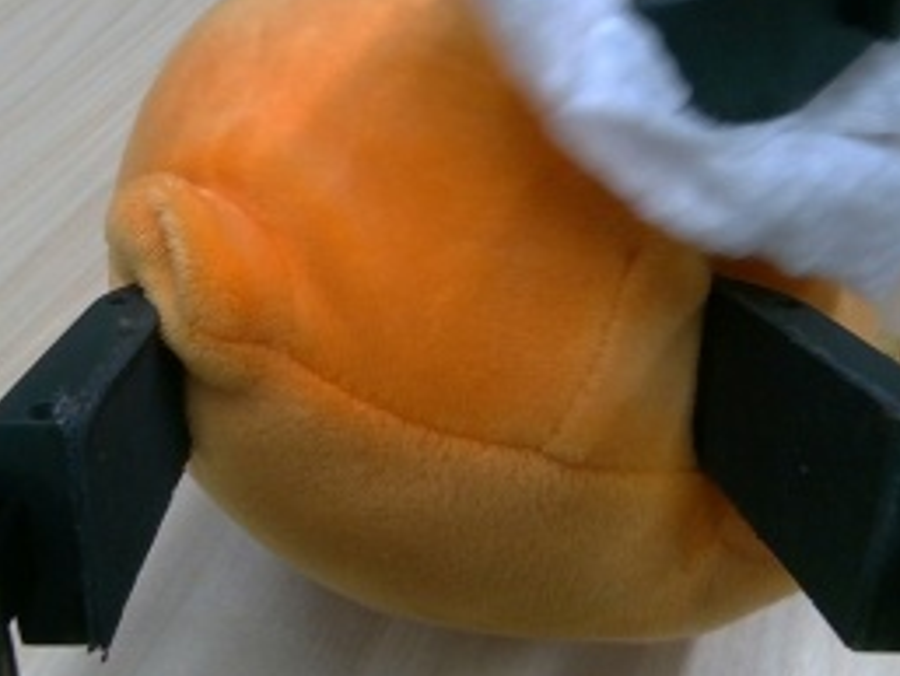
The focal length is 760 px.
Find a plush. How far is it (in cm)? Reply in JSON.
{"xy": [421, 299], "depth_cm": 7.9}
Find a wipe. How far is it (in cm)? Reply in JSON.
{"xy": [810, 190], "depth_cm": 7.7}
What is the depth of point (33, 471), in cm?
6.5
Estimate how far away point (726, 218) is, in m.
0.075
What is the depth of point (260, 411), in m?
0.082
